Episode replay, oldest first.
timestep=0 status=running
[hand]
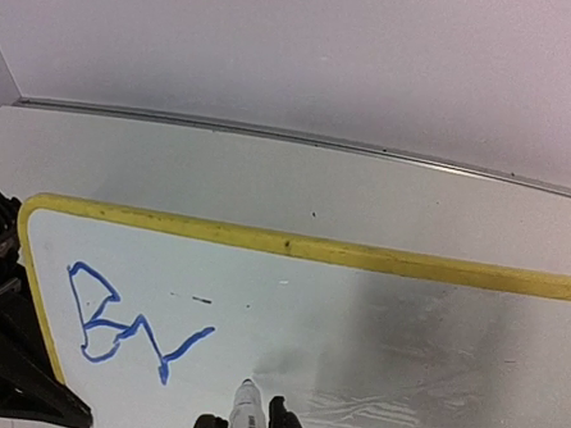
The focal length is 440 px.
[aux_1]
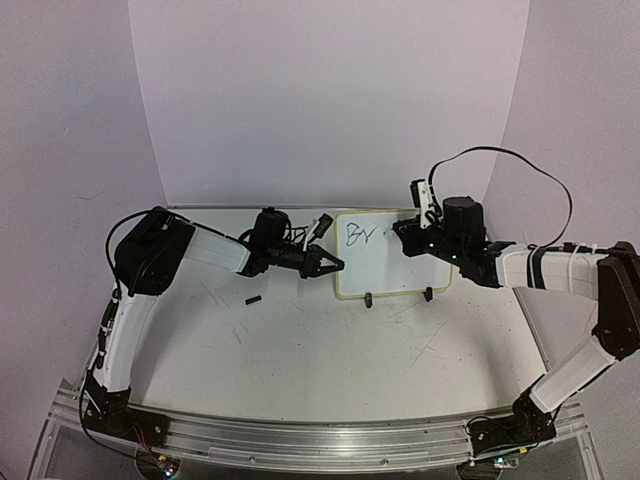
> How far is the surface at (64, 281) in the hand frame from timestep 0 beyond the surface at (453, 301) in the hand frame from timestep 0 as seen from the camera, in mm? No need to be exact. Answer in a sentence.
Along the depth axis, the surface at (64, 281) in the hand frame from timestep 0 lies beyond the surface at (453, 301) in the hand frame from timestep 0 by 52 millimeters.
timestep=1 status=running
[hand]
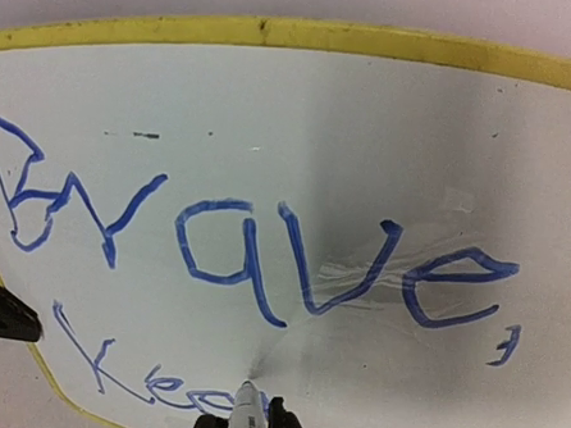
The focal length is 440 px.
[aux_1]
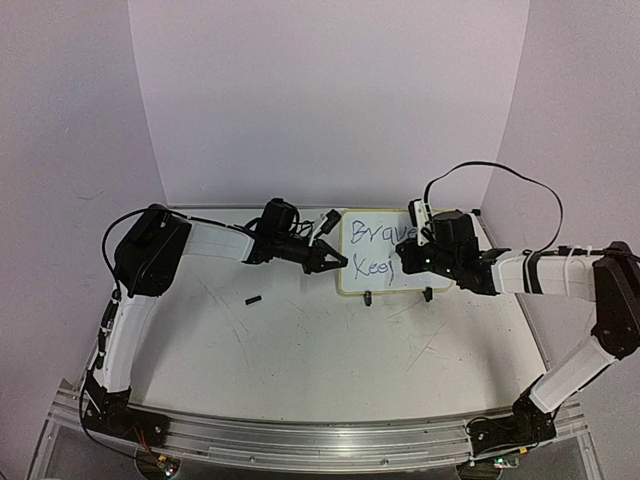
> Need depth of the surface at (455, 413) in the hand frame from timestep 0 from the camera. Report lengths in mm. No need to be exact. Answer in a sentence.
Looking through the camera, the surface at (455, 413) in the hand frame from timestep 0 is about 134 millimeters away.
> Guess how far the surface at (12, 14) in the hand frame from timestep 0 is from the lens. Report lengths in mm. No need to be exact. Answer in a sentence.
Along the camera's viewing axis, the surface at (12, 14) in the hand frame from timestep 0 is 587 millimeters out.
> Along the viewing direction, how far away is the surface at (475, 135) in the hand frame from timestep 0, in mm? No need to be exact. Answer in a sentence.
The camera sees the surface at (475, 135) in the hand frame from timestep 0 at a depth of 445 millimeters.
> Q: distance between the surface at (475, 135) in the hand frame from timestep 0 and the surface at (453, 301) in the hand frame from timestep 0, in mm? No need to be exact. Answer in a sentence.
Going straight from the surface at (475, 135) in the hand frame from timestep 0 to the surface at (453, 301) in the hand frame from timestep 0 covers 376 millimeters.
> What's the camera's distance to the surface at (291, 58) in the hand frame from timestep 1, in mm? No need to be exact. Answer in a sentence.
The z-distance from the camera to the surface at (291, 58) in the hand frame from timestep 1 is 86 millimeters.
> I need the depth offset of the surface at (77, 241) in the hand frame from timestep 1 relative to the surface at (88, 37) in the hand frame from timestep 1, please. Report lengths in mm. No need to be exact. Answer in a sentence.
The camera's distance to the surface at (77, 241) in the hand frame from timestep 1 is greater than its distance to the surface at (88, 37) in the hand frame from timestep 1 by 42 millimeters.
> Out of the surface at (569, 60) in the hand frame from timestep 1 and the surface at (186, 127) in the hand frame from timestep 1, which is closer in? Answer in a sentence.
Out of the surface at (569, 60) in the hand frame from timestep 1 and the surface at (186, 127) in the hand frame from timestep 1, closest to the camera is the surface at (569, 60) in the hand frame from timestep 1.
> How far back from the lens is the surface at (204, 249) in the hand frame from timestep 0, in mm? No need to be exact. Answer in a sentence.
The camera sees the surface at (204, 249) in the hand frame from timestep 0 at a depth of 143 millimeters.
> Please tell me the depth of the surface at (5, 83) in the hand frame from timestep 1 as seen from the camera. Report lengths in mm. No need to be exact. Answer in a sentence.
Along the camera's viewing axis, the surface at (5, 83) in the hand frame from timestep 1 is 106 millimeters out.
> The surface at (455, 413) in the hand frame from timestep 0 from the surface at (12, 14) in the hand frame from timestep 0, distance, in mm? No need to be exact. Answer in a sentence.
As the crow flies, the surface at (455, 413) in the hand frame from timestep 0 to the surface at (12, 14) in the hand frame from timestep 0 is 793 millimeters.
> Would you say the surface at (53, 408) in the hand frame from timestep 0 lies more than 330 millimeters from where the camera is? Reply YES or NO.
NO
